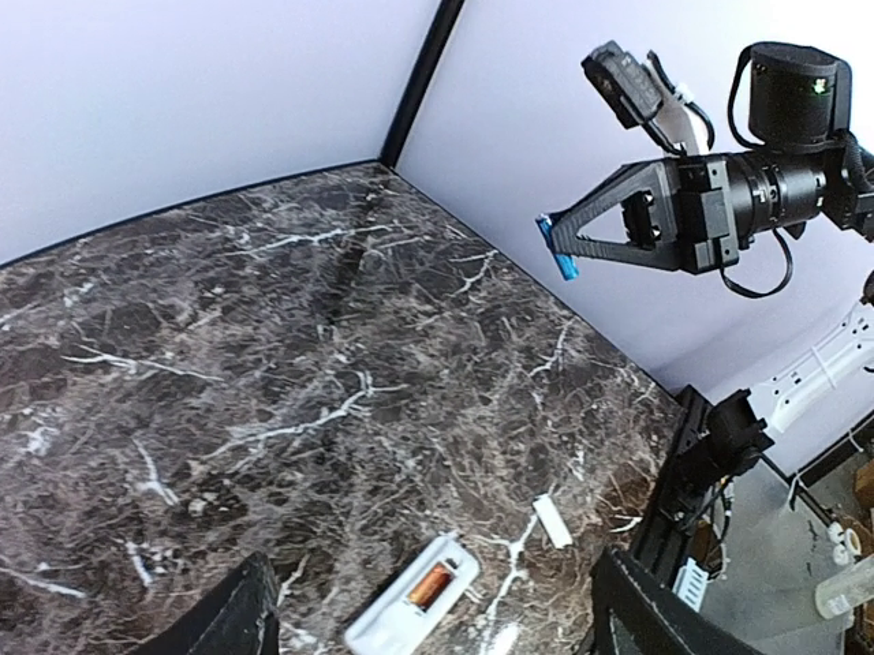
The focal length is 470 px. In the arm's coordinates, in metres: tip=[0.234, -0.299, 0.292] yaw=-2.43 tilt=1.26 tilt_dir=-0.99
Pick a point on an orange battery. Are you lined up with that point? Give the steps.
Orange battery: pixel (432, 586)
Where the gripper would land if lowered straight down: below the image
Gap right in the image ≈ 0.105 m
Gap up in the image ≈ 0.077 m
Image right, in the arm's axes = (cos(yaw), sin(yaw)) = (cos(-2.43), sin(-2.43)) = (-0.757, -0.653)
Image up, in the arm's axes = (-sin(yaw), cos(yaw)) = (0.653, -0.757)
Move = gap right × image right + gap up × image up = 0.105 × (-0.757, -0.653) + 0.077 × (0.653, -0.757) = (-0.029, -0.127) m
Goal = tip + move = (0.234, -0.299) + (-0.029, -0.127) = (0.205, -0.426) m
Length of the move = √((-0.029)² + (-0.127)²) = 0.130 m
Lined up (within 0.02 m)? 0.130 ≥ 0.02, so no
